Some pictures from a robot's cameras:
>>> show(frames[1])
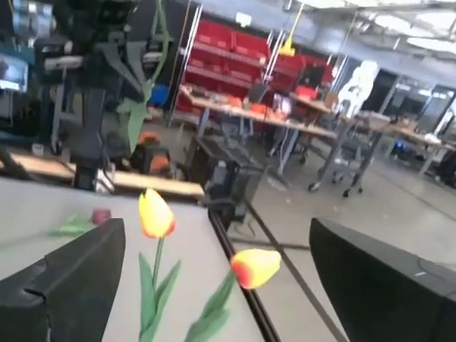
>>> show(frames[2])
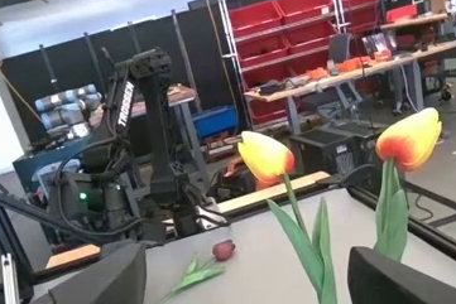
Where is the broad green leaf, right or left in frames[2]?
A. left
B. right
B. right
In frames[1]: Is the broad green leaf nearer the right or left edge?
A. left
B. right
A. left
